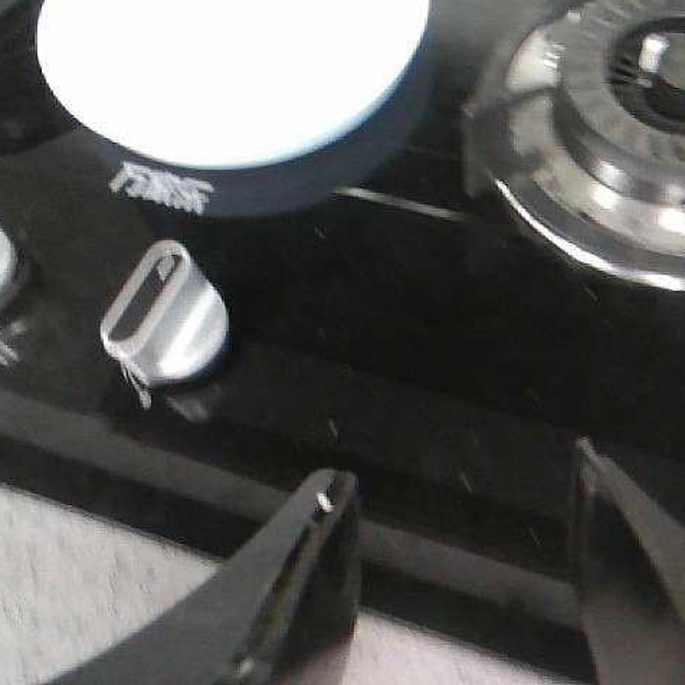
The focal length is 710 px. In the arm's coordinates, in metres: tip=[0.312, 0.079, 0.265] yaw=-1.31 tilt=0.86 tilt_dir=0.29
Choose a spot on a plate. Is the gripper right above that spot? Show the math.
Plate: at (228, 74)
Spot straight below the gripper: (482, 619)
Gap right in the picture ≈ -0.114 m
Gap up in the picture ≈ 0.247 m
Picture right, in the arm's axes = (cos(yaw), sin(yaw)) = (cos(-1.31), sin(-1.31)) = (0.258, -0.966)
Picture up, in the arm's axes = (-sin(yaw), cos(yaw)) = (0.966, 0.258)
Move = gap right · picture right + gap up · picture up = -0.114 · (0.258, -0.966) + 0.247 · (0.966, 0.258) = (0.209, 0.174) m
New position = tip + move = (0.312, 0.079) + (0.209, 0.174) = (0.521, 0.253) m
Length of the move = √(0.209² + 0.174²) = 0.272 m
Lined up (within 0.02 m)? 0.272 ≥ 0.02, so no
